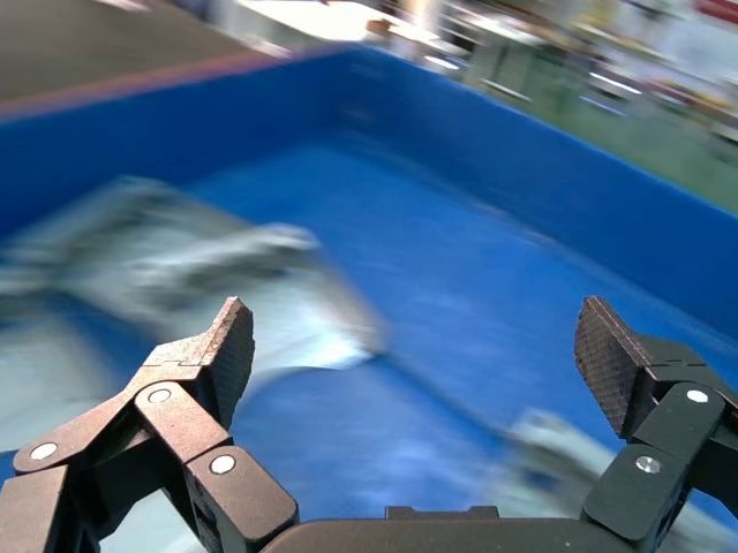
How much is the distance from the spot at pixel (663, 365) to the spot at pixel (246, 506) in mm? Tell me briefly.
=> Roughly 92 millimeters.
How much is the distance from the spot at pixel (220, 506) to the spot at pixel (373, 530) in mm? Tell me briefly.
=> Roughly 23 millimeters.
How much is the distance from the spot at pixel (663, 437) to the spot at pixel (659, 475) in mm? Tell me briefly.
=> Roughly 12 millimeters.
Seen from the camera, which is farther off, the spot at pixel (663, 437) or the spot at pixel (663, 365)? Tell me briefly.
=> Farther: the spot at pixel (663, 365)
